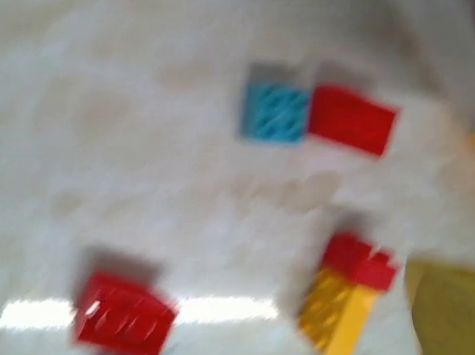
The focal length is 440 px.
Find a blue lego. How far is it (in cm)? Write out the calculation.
Position in the image: (276, 108)
Edges: (243, 109), (307, 116)
Size in the image = √((307 - 243)² + (116 - 109)²) = 64 px
Physical size ≈ 3.5 cm
Depth = focal length · physical size / size in the image = 440 · 3.5 / 64 = 24.1 cm
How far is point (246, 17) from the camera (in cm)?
24.4
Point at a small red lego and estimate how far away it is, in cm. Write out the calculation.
Position in the image: (348, 256)
Edges: (351, 281), (370, 244)
Size in the image = √((370 - 351)² + (281 - 244)²) = 42 px
Physical size ≈ 2.4 cm
Depth = focal length · physical size / size in the image = 440 · 2.4 / 42 = 25.1 cm
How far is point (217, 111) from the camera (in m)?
0.247
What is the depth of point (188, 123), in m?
0.243
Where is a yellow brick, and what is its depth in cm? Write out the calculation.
Position in the image: (336, 311)
Edges: (318, 351), (348, 281)
Size in the image = √((348 - 318)² + (351 - 281)²) = 76 px
Physical size ≈ 4.6 cm
Depth = focal length · physical size / size in the image = 440 · 4.6 / 76 = 26.6 cm
